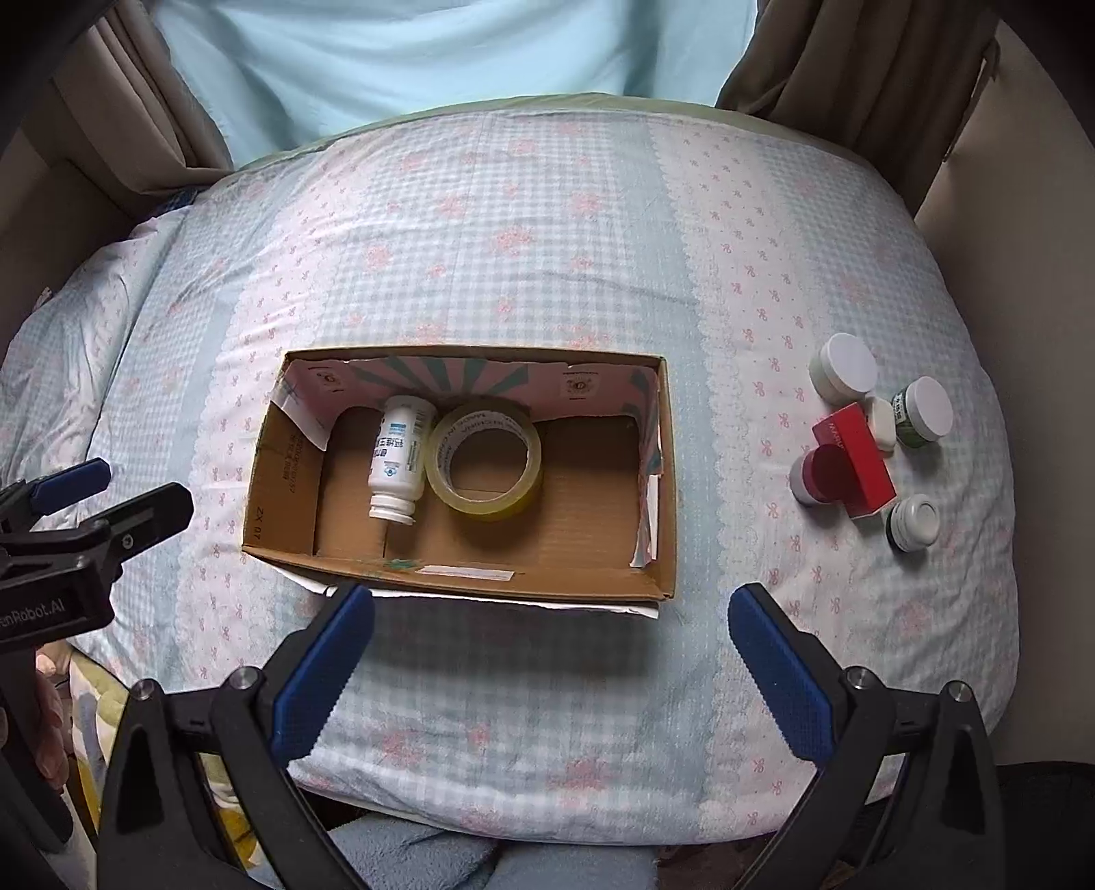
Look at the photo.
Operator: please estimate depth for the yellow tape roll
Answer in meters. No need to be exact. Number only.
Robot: 0.37
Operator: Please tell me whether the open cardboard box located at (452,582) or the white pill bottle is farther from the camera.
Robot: white pill bottle
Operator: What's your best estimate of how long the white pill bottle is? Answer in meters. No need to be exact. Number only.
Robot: 0.11
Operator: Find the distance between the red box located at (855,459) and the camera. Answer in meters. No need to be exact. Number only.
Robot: 0.32
